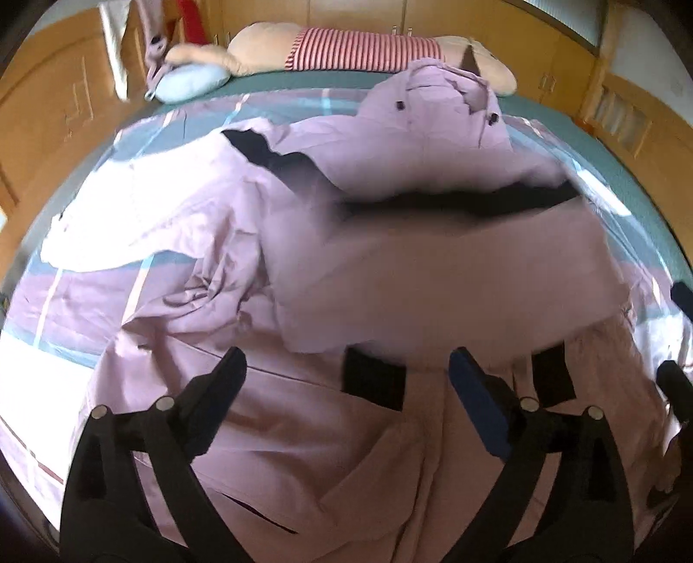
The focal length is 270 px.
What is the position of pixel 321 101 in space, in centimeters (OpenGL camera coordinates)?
(-5.1, 36.1, -47.1)

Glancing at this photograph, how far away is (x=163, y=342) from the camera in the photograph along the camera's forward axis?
0.135m

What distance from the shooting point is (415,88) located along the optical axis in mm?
422

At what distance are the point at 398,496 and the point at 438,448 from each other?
0.039 metres

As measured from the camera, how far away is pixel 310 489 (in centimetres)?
9.8

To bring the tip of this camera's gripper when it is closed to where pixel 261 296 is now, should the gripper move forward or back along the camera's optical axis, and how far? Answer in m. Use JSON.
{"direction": "forward", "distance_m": 0.041}

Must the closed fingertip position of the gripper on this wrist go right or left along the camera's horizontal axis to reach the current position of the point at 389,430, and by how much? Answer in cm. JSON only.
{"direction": "right", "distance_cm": 2.4}

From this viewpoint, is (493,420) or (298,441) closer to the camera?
(493,420)

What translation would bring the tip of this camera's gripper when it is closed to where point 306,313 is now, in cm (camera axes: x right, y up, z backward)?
(-2.6, 1.0, -3.9)

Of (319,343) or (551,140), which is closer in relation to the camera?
(319,343)

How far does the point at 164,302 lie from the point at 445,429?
0.639 ft

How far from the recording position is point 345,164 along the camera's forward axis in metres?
0.287

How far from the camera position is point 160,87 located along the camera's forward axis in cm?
50.2

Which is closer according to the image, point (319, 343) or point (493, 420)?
point (493, 420)

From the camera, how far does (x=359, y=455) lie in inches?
4.50

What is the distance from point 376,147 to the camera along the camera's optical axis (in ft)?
1.020

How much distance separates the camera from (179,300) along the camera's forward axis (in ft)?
0.499

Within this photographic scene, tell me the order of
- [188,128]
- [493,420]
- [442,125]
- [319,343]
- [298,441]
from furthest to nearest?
1. [188,128]
2. [442,125]
3. [319,343]
4. [298,441]
5. [493,420]

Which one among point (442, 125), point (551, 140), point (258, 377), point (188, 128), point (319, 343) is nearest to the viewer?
point (258, 377)

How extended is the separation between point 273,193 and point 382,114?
230 millimetres

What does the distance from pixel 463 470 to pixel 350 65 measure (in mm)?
971

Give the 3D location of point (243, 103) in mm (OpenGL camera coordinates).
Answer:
(-235, 391, -483)

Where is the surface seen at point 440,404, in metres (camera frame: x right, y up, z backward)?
(0.059, -0.081, -0.144)

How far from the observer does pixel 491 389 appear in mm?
75

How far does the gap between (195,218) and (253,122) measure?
0.647ft

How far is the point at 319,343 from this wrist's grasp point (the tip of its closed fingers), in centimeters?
3.7

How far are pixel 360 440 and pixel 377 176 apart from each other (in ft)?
0.835
